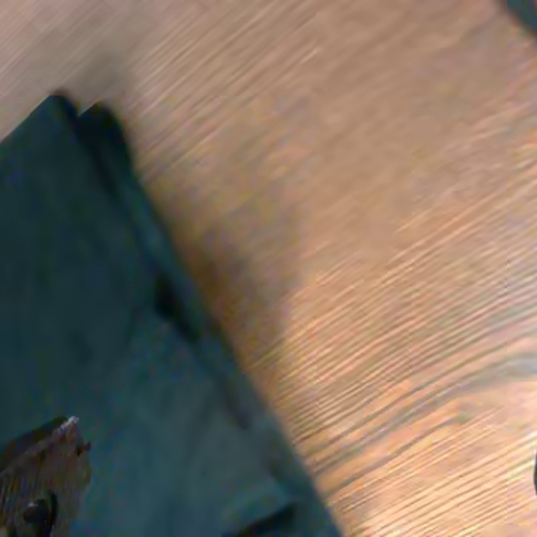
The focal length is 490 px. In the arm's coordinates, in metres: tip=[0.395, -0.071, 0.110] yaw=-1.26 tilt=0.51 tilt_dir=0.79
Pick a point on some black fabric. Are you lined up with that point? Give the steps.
Black fabric: pixel (26, 319)
Where the gripper would land: (381, 351)
Gap right in the image ≈ -0.191 m
Gap up in the image ≈ 0.008 m
Image right, in the arm's axes = (cos(yaw), sin(yaw)) = (cos(-1.26), sin(-1.26)) = (0.306, -0.952)
Image up, in the arm's axes = (-sin(yaw), cos(yaw)) = (0.952, 0.306)
Move = gap right * image right + gap up * image up = -0.191 * (0.306, -0.952) + 0.008 * (0.952, 0.306) = (-0.051, 0.184) m
Goal = tip + move = (0.395, -0.071) + (-0.051, 0.184) = (0.344, 0.113) m
Distance to move = sqrt((-0.051)^2 + 0.184^2) = 0.191 m
Lined up (within 0.02 m)? 0.191 >= 0.02, so no
